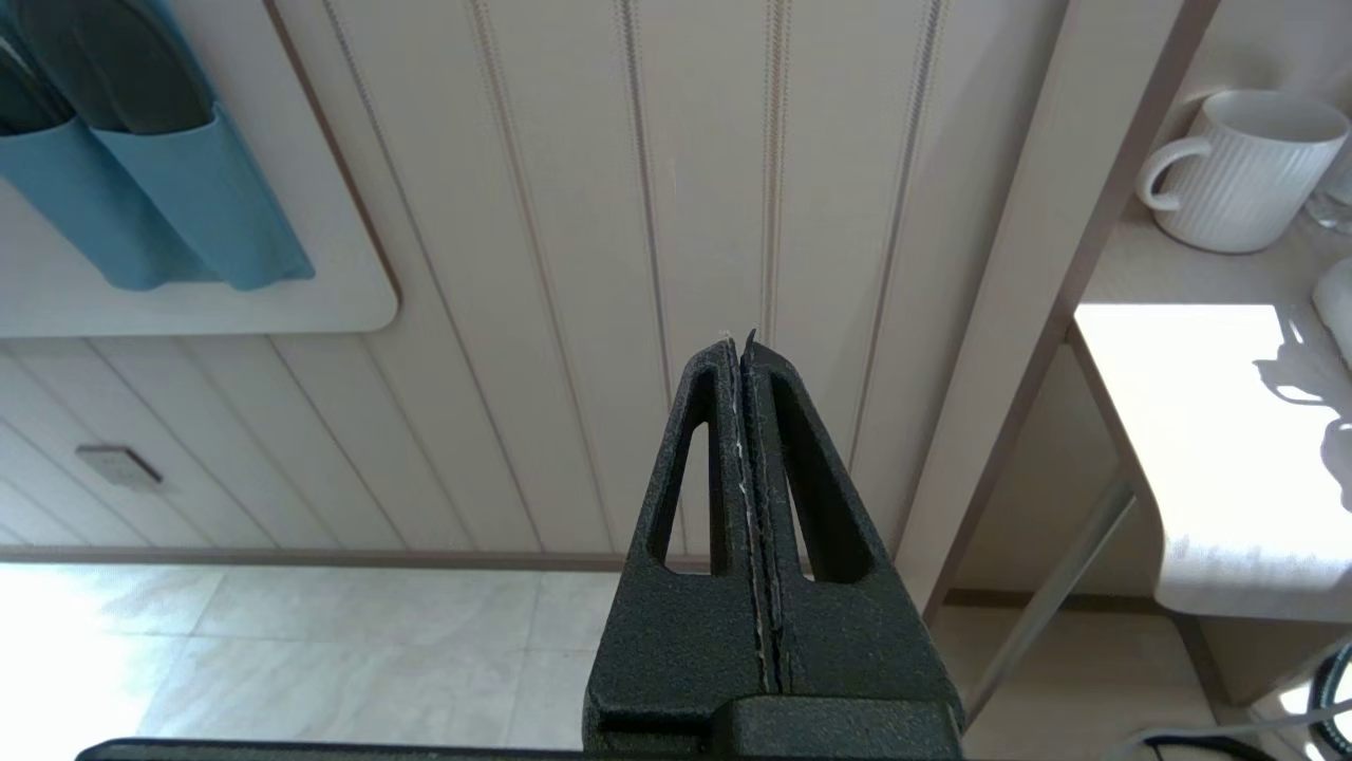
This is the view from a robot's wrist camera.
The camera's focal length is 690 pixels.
| the ribbed white mug located at column 1264, row 138 camera depth | 45.0 cm |
| the ribbed white mug located at column 1264, row 138 real width | 9.0 cm |
